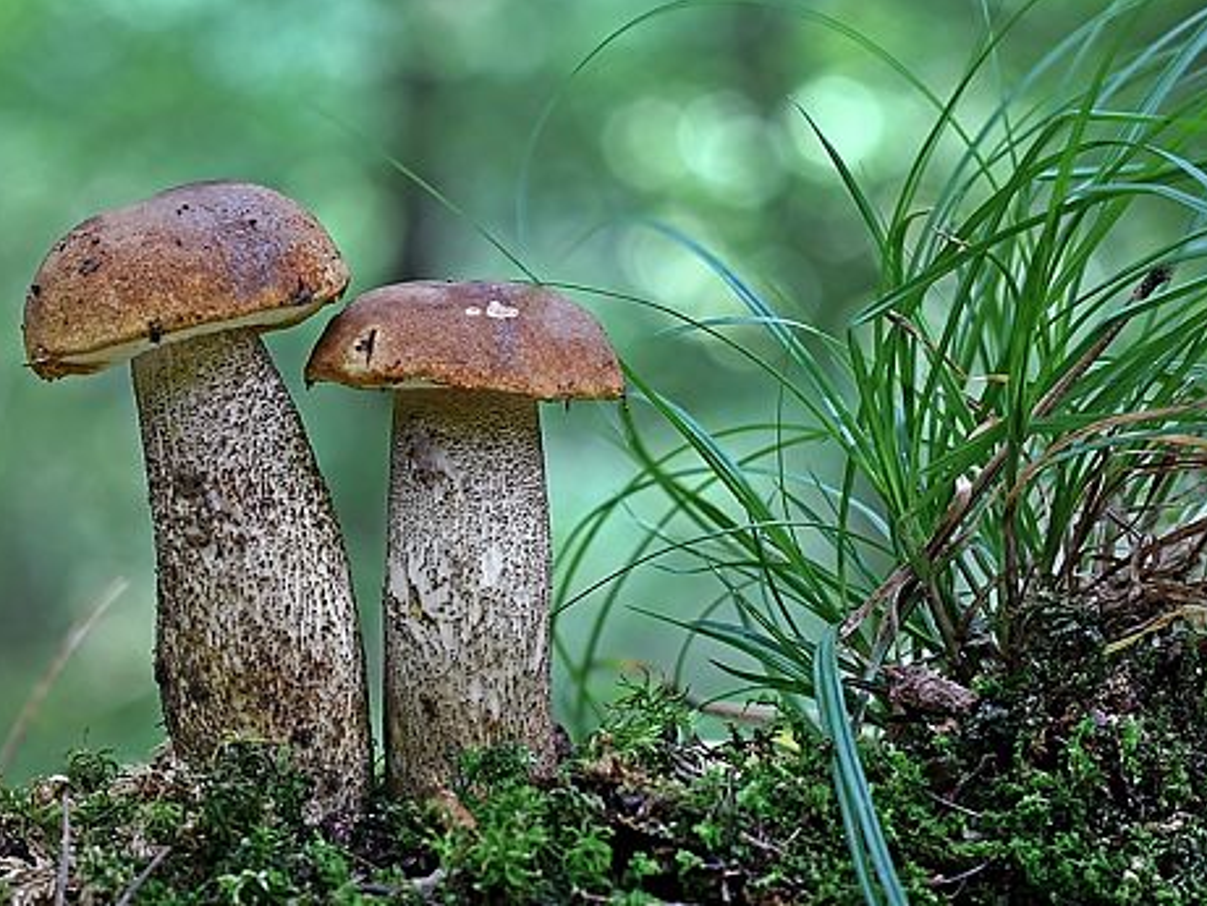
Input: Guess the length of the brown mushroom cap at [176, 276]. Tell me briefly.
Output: Judging from the image, the brown mushroom cap at [176, 276] is about 6.2 cm long.
